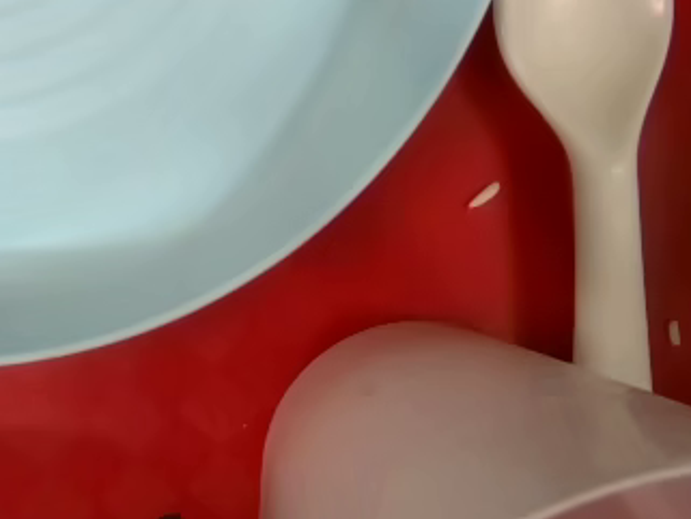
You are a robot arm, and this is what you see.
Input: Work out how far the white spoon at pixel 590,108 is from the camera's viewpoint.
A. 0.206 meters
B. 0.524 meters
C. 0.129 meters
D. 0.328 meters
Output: C
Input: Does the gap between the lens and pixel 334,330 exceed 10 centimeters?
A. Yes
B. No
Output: A
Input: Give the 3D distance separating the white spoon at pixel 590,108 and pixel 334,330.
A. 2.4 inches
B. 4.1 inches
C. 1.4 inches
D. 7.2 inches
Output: A
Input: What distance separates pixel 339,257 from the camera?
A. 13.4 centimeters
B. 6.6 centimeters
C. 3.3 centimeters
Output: A
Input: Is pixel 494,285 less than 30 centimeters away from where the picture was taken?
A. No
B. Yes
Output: B
